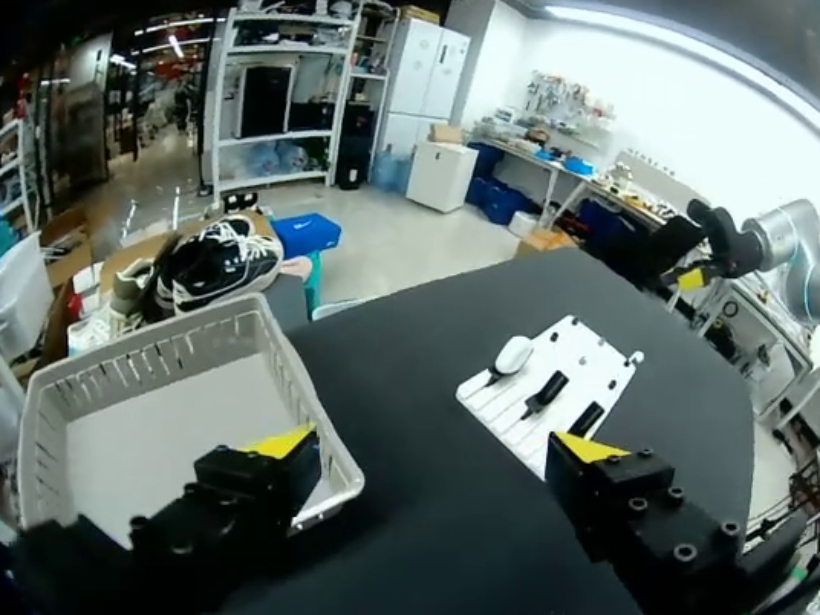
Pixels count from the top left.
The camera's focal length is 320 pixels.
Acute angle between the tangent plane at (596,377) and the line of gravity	90°
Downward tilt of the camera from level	38°
